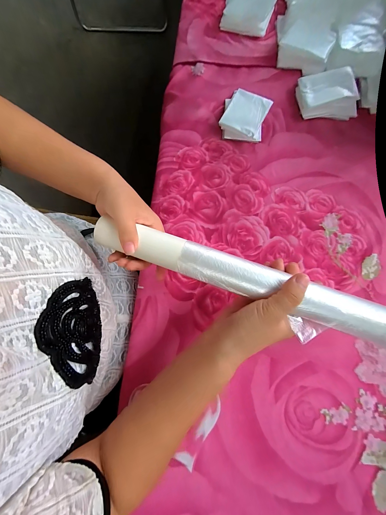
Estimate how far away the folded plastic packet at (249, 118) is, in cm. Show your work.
Opposite edges: (251, 92), (235, 140)
Actual size ≈ 8.7 cm
Apparent size = √((251 − 235)² + (140 − 92)²) = 51 px
Focal length ≈ 200 px
Depth = focal length × actual size / apparent size = 200 × 8.7 / 51 = 34.1 cm
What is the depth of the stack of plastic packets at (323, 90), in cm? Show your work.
Opposite edges: (295, 93), (359, 93)
Actual size ≈ 11.1 cm
Apparent size = 359 − 295 = 64 px
Depth = focal length × actual size / apparent size = 200 × 11.1 / 64 = 34.7 cm
